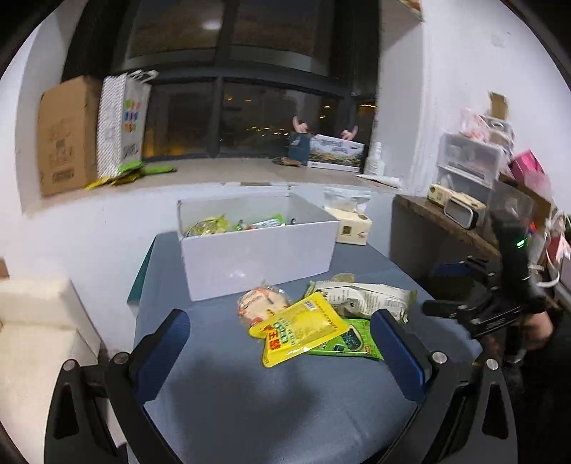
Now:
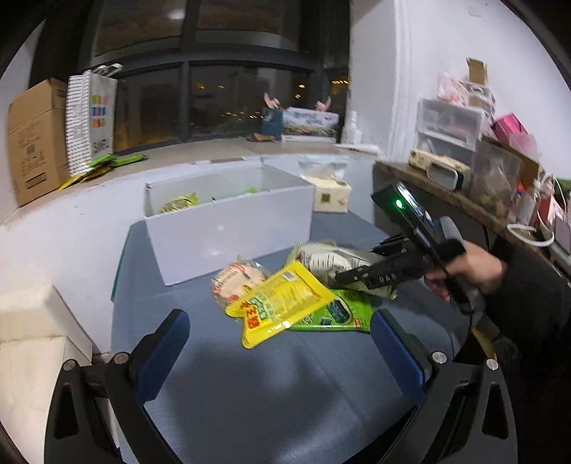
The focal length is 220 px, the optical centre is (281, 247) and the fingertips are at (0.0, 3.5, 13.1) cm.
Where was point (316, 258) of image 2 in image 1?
[332, 293]
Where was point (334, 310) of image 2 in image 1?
[347, 338]
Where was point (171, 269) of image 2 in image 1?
[199, 286]
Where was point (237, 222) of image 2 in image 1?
[264, 249]
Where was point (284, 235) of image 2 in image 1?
[306, 264]
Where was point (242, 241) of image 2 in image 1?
[267, 266]
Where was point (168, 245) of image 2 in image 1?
[200, 265]
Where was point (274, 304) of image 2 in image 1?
[295, 330]
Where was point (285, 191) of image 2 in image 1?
[310, 225]
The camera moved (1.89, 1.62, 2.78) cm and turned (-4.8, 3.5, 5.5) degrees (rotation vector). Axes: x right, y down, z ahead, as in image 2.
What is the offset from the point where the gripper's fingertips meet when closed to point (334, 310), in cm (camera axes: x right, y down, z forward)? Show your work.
In image 1: (347, 338)
Lens distortion: small
Without the rotation = (347, 338) rotated by (4.8, -3.5, -5.5) degrees = (338, 310)
Shift in x = 338 - 334 = 4 px, too small to triangulate
Depth by eye: about 27.0 cm
Right of the camera: about 6.8 cm
Down from the camera: about 8.2 cm
Offset = (right, down, depth) - fingertips = (6.8, 8.2, 27.0) - (0.0, 3.5, 13.1) = (6.8, 4.7, 13.9) cm
Would the fingertips close on that exact spot? no
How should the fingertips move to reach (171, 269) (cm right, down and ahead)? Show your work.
In image 1: (199, 286)
Lens distortion: too large to triangulate
Depth by eye: about 30.0 cm
Right of the camera: about -16.4 cm
Down from the camera: about 3.4 cm
Offset = (right, down, depth) - fingertips = (-16.4, 3.4, 30.0) - (0.0, 3.5, 13.1) = (-16.4, -0.1, 16.9) cm
Would the fingertips close on that exact spot? no
